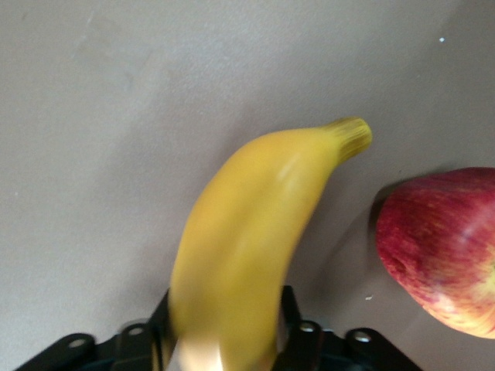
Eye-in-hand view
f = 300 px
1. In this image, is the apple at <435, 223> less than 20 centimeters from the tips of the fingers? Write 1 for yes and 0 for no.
1
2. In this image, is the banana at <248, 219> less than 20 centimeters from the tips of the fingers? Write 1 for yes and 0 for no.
1
